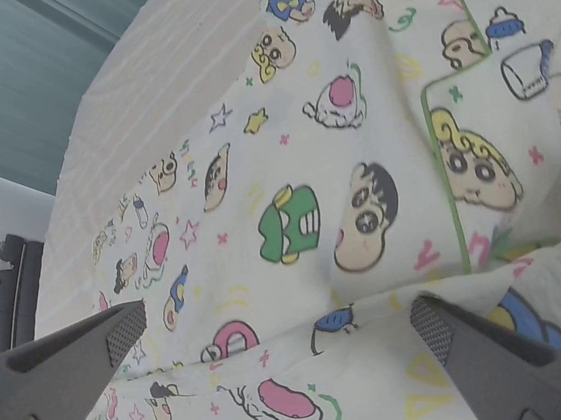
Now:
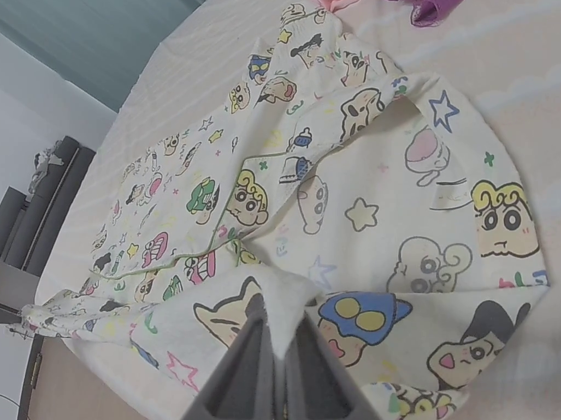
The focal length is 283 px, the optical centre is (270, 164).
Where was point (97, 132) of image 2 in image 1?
[37, 221]
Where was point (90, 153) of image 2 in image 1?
[37, 245]
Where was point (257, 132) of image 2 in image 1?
[386, 59]
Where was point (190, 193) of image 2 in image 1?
[257, 230]
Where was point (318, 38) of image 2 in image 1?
out of view
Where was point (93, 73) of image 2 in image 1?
[17, 156]
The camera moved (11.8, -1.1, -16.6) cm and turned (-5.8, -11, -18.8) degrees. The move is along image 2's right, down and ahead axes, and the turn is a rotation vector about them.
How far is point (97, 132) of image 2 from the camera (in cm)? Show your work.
Same point in image 1: (37, 221)
Lens distortion: too large to triangulate
Depth by eye ≈ 234.0 cm
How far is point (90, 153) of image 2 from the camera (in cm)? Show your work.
Same point in image 1: (37, 245)
Lens distortion: too large to triangulate
Depth by eye ≈ 221.0 cm
